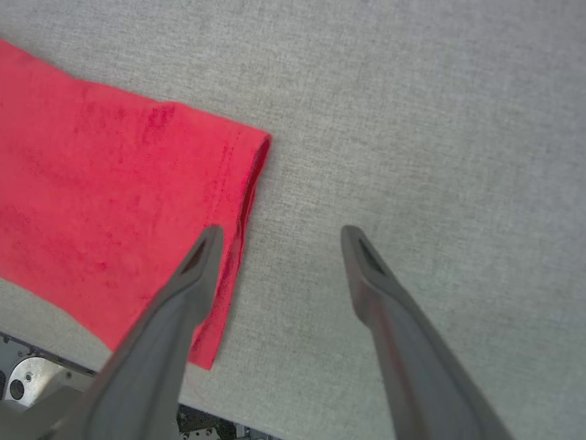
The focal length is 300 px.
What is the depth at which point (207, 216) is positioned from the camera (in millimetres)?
147

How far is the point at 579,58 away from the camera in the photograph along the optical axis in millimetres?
146

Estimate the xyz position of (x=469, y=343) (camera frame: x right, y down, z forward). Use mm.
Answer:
(86, 60, 148)

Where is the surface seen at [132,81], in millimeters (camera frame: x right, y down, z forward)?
(-85, -73, 151)

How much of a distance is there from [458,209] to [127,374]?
14.8 cm

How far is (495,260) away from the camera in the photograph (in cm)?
14.7

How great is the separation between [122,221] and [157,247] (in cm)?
2.4

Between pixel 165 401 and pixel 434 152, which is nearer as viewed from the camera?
pixel 165 401

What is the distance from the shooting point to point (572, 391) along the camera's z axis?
0.15 meters

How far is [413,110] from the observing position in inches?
5.79

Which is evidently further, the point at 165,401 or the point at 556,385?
the point at 556,385

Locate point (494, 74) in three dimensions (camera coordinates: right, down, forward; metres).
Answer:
(0.098, -0.071, 0.146)

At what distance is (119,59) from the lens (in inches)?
5.98

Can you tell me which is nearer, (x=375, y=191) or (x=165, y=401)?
(x=165, y=401)

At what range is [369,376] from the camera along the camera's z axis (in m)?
0.15

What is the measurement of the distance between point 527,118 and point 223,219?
15.5cm

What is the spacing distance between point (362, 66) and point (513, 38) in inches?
2.98

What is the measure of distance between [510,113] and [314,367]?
15.9 centimetres

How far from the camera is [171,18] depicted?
15.1cm

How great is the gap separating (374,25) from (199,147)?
0.346ft

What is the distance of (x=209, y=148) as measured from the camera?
5.61 inches
